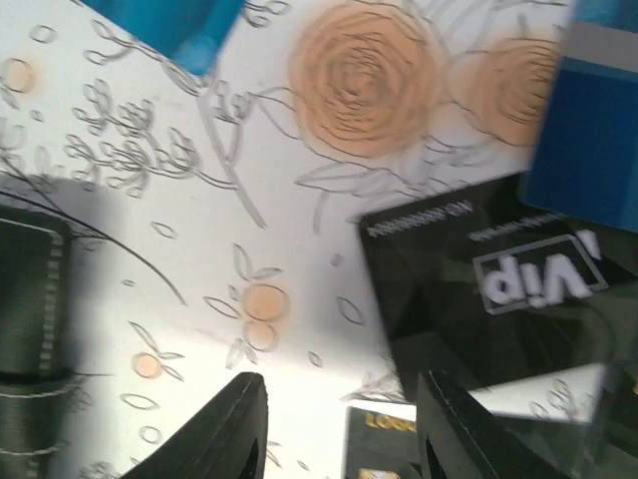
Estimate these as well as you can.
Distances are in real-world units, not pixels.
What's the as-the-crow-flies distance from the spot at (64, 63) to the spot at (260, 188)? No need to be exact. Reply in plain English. The straight-line distance between the spot at (64, 63) and the spot at (260, 188) is 0.06 meters.
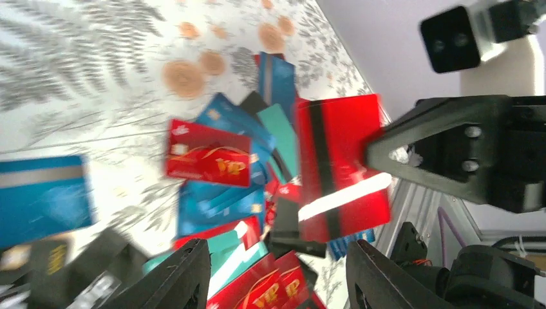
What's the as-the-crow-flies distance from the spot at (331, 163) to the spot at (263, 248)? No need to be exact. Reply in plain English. The straight-line distance between the spot at (331, 163) and the spot at (263, 248) is 0.15 meters.
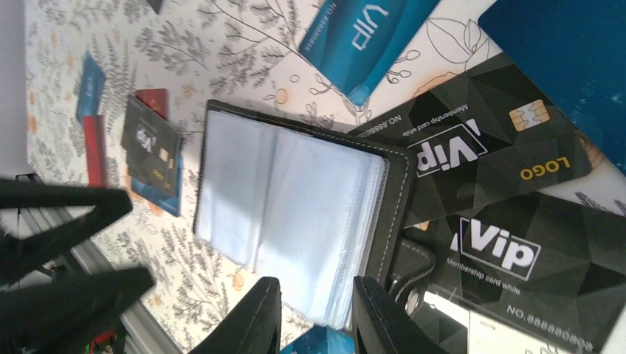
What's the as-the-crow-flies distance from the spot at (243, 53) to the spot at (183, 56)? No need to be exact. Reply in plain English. The straight-line distance between the spot at (243, 53) and the spot at (183, 56) is 0.07 meters.
